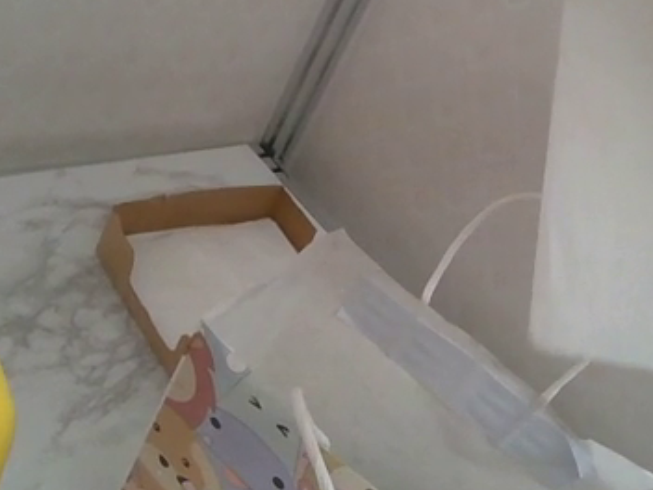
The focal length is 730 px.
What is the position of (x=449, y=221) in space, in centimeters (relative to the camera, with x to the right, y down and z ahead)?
(14.2, -2.7, 82.8)

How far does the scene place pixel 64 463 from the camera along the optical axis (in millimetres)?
529

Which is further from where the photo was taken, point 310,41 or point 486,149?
point 310,41

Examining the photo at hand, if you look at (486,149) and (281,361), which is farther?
(486,149)

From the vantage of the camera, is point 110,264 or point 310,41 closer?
point 110,264

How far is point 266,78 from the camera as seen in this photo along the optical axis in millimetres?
883

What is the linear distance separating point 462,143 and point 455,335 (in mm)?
452

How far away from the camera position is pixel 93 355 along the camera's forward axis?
0.601 metres

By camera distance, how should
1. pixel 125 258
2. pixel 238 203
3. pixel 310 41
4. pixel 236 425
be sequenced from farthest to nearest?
pixel 310 41
pixel 238 203
pixel 125 258
pixel 236 425

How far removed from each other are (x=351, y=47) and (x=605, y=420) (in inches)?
19.95

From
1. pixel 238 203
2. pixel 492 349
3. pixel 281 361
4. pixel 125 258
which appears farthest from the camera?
pixel 492 349

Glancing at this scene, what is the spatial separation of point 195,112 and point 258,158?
0.362ft

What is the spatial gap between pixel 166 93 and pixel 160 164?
79 mm

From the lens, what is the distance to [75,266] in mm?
658

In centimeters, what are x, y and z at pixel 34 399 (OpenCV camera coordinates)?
(-21.2, 11.1, 55.3)

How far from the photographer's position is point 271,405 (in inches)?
11.58

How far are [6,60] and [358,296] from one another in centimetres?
42.5

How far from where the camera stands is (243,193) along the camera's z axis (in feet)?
2.483

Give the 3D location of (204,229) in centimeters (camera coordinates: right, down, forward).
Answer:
(-12.0, -1.7, 73.5)

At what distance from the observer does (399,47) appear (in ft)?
2.704

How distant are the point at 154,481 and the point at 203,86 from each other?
547 millimetres

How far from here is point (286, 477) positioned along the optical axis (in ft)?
0.996

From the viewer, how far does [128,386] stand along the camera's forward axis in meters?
0.594
